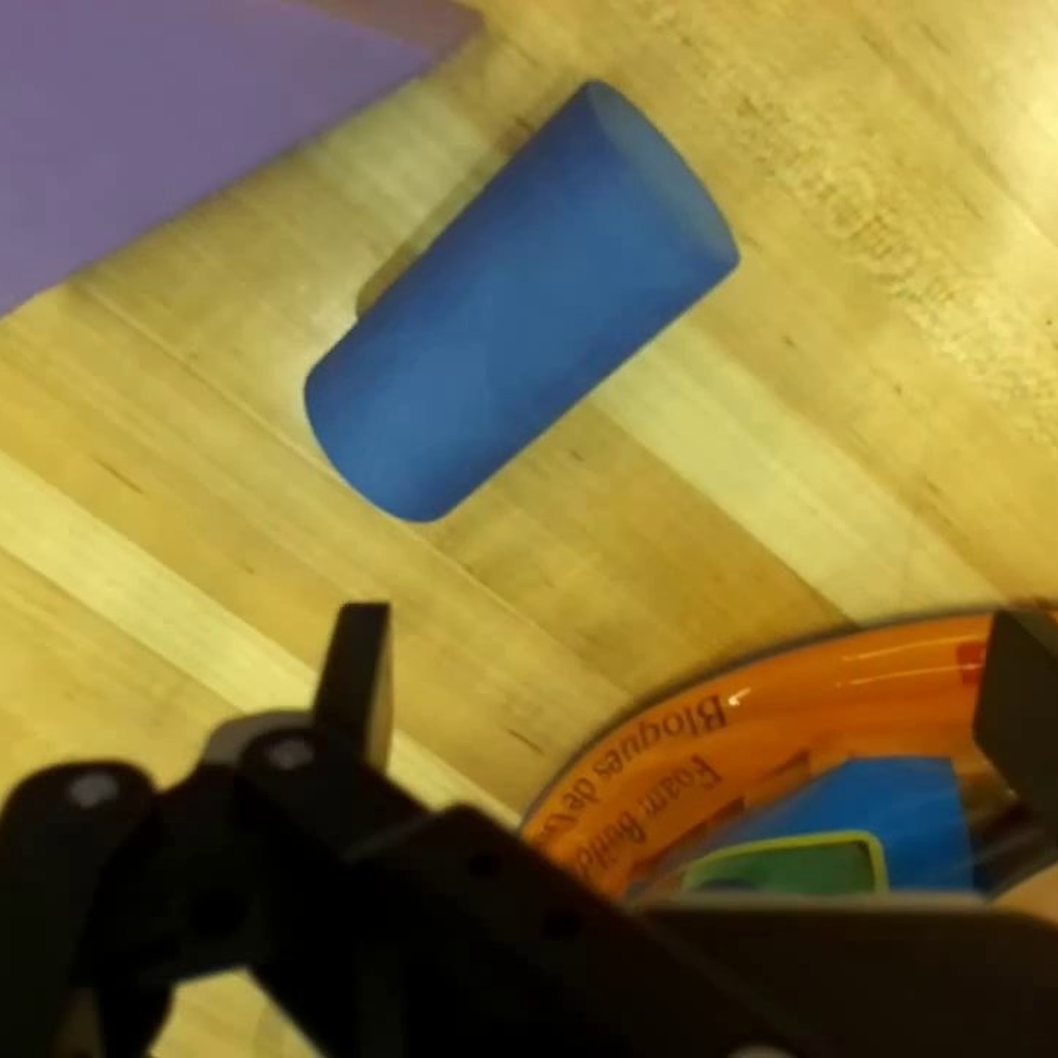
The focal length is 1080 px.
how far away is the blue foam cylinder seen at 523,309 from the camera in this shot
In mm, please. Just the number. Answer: 176
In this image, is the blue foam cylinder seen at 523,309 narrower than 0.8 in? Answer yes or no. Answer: No.
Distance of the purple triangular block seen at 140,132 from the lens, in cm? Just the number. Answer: 16.9
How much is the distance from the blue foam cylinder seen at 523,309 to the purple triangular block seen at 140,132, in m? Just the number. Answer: 0.066
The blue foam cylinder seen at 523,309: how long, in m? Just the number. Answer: 0.081
